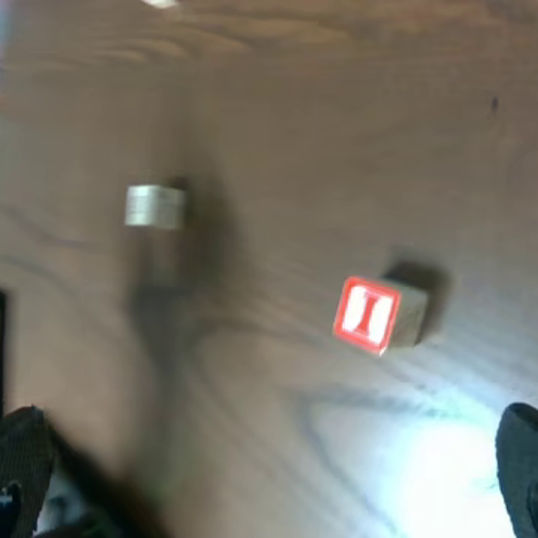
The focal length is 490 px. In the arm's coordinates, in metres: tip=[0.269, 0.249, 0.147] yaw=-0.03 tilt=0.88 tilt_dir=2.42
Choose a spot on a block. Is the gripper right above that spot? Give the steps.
Block: at (381, 311)
Where the gripper would land: (515, 372)
Gap right in the picture ≈ -0.048 m
Gap up in the picture ≈ 0.027 m
Picture right, in the arm's axes = (cos(yaw), sin(yaw)) = (cos(-0.03), sin(-0.03)) = (1.000, -0.030)
Picture up, in the arm's axes = (-sin(yaw), cos(yaw)) = (0.030, 1.000)
Move = gap right · picture right + gap up · picture up = -0.048 · (1.000, -0.030) + 0.027 · (0.030, 1.000) = (-0.047, 0.028) m
Goal = tip + move = (0.269, 0.249) + (-0.047, 0.028) = (0.222, 0.277) m
Length of the move = √((-0.047)² + 0.028²) = 0.055 m
Lined up (within 0.02 m)? 0.055 ≥ 0.02, so no
